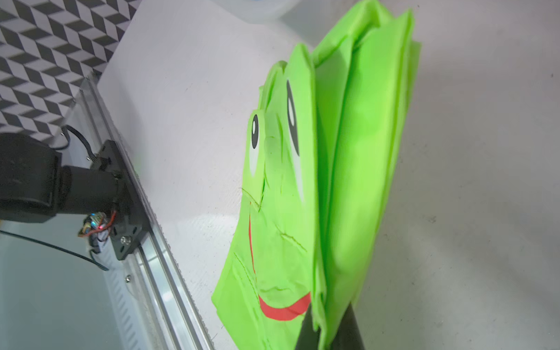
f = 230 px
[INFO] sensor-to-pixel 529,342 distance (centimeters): 13
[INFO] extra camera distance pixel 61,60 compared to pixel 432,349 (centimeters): 37
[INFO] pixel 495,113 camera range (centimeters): 15
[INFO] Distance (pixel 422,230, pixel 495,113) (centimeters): 9
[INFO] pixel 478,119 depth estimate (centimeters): 16
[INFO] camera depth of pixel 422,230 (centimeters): 17
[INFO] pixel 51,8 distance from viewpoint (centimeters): 47
